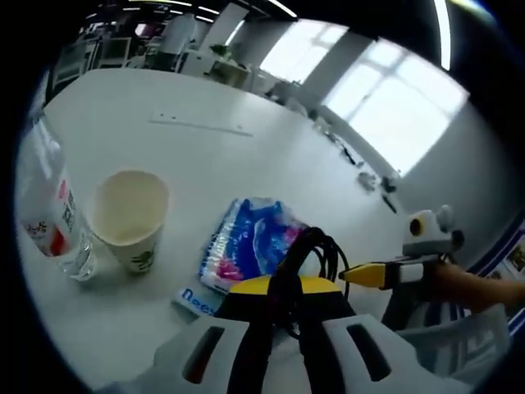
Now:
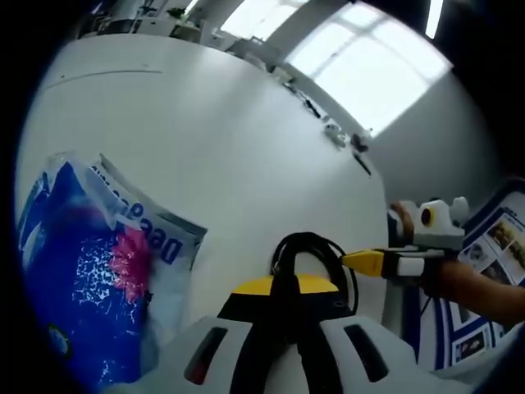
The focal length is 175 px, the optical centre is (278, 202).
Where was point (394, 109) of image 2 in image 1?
[421, 148]
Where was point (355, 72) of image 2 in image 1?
[385, 114]
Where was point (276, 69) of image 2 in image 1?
[318, 118]
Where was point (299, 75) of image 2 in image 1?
[336, 118]
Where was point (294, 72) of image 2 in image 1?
[331, 116]
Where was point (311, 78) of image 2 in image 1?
[346, 121]
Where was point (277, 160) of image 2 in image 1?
[330, 204]
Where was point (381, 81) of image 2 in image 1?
[408, 122]
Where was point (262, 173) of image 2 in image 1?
[324, 211]
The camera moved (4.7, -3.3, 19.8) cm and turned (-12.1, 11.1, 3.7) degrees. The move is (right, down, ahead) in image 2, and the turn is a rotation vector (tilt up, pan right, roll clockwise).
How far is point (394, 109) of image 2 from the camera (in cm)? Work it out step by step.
In image 1: (421, 148)
Lens distortion: too large to triangulate
Depth by eye ≈ 155.3 cm
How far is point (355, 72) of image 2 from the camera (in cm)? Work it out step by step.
In image 1: (385, 114)
Lens distortion: too large to triangulate
Depth by eye ≈ 161.4 cm
